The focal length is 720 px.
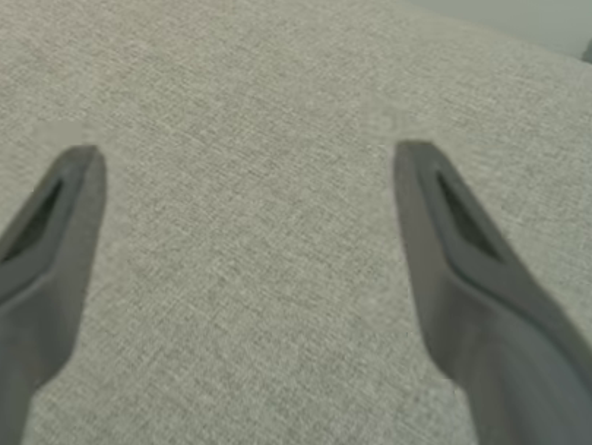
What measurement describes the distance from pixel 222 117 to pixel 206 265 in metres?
0.072

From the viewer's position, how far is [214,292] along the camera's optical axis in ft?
0.716

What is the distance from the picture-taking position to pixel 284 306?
21.7 cm

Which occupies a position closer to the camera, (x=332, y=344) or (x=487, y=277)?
(x=487, y=277)

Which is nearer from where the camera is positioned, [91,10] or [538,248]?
[538,248]

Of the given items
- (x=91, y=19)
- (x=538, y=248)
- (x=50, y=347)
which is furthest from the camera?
(x=91, y=19)

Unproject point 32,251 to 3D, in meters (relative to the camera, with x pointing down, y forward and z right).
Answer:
(0.004, 0.085, -0.031)

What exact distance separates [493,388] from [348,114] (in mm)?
211

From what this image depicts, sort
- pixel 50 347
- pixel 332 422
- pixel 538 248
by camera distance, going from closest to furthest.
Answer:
pixel 50 347, pixel 332 422, pixel 538 248

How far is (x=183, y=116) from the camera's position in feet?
0.894

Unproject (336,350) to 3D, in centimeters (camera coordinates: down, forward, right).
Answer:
(3.5, 20.8, 1.1)

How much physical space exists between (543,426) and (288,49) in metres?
0.261

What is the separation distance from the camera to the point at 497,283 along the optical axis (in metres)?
0.085

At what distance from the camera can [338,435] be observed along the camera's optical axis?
19.3 cm

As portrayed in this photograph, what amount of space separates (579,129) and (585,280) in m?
0.082

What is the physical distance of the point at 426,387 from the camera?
204mm

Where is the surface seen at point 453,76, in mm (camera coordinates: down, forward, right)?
(-63, 314, 68)

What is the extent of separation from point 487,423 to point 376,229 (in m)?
0.161

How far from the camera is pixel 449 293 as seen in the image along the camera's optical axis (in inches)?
3.47

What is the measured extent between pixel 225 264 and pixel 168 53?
119 millimetres

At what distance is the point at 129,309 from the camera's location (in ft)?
0.693

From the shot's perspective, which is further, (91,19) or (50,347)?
(91,19)

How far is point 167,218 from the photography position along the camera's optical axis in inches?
9.26
